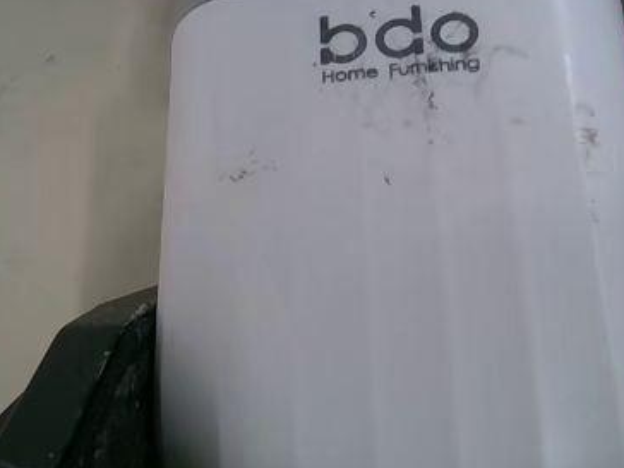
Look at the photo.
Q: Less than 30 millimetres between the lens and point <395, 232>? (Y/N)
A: N
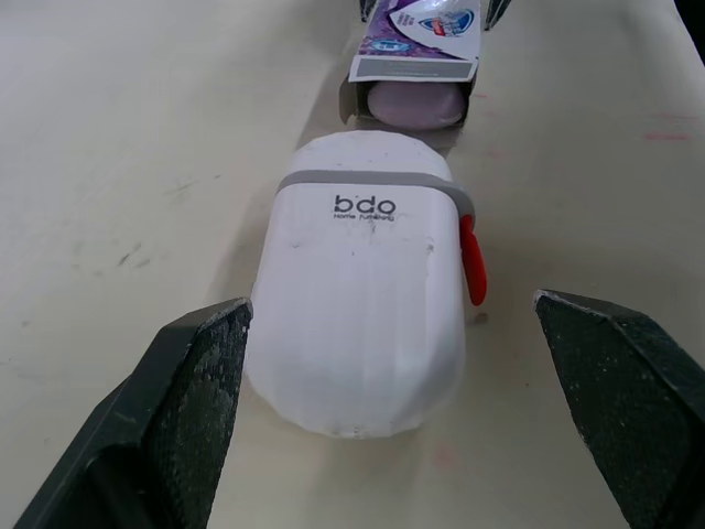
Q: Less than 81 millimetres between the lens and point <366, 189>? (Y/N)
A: N
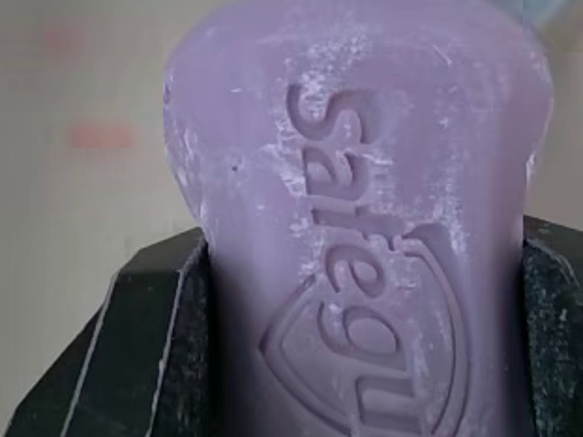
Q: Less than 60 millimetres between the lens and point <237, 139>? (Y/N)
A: N
